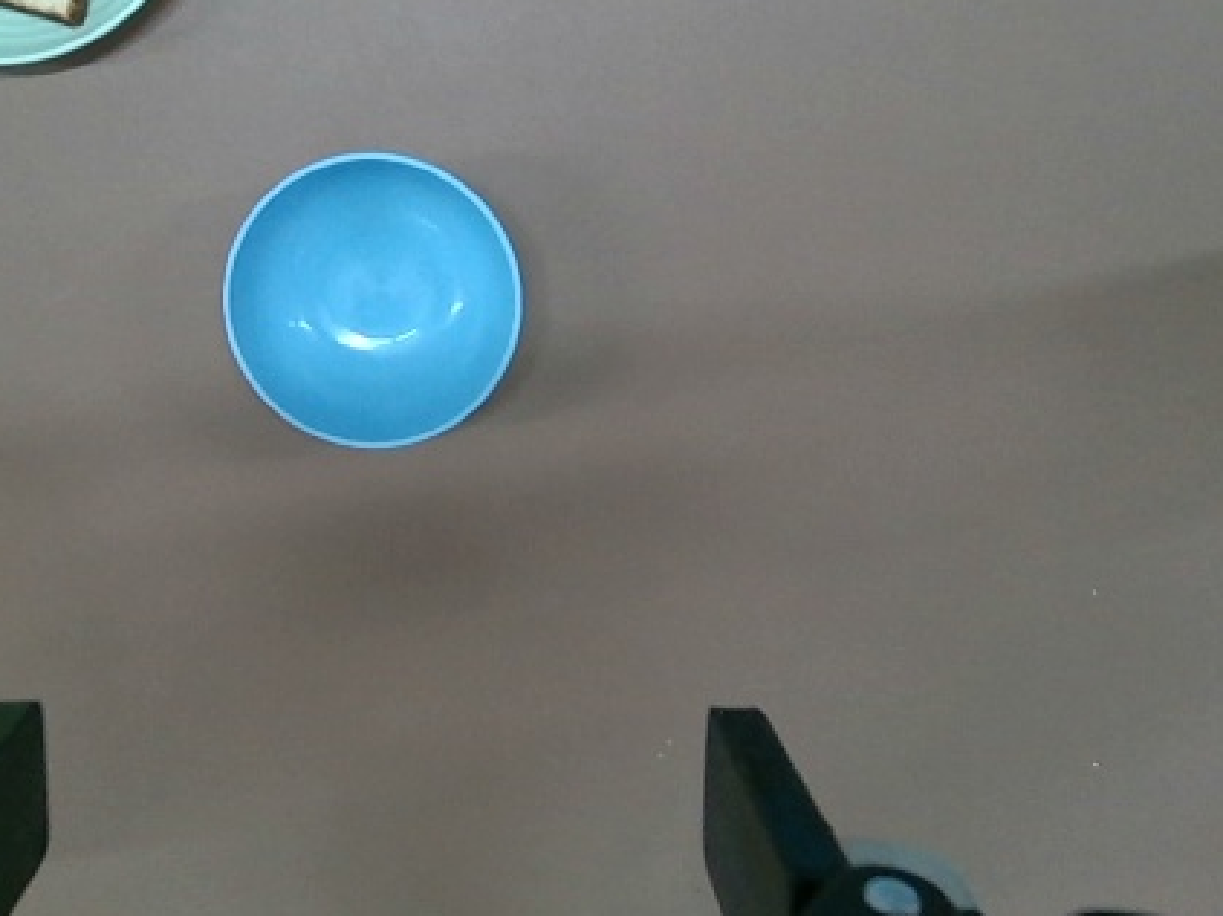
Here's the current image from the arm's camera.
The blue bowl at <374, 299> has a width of 0.138 metres.
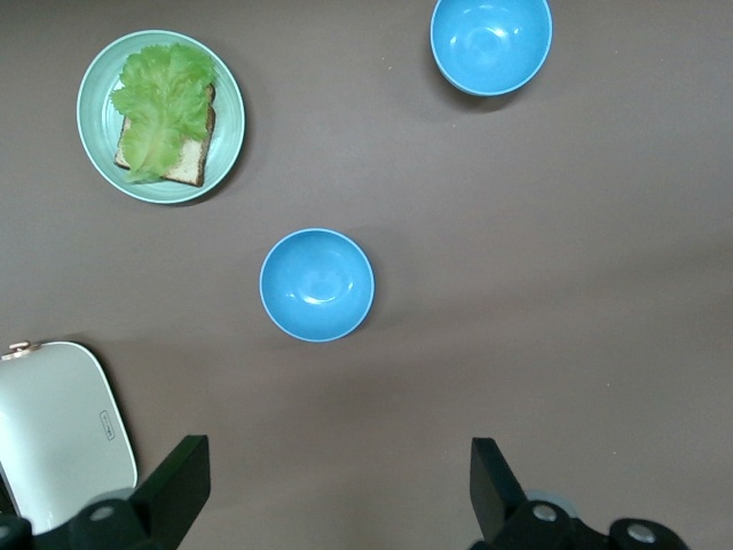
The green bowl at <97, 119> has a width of 0.206 metres.
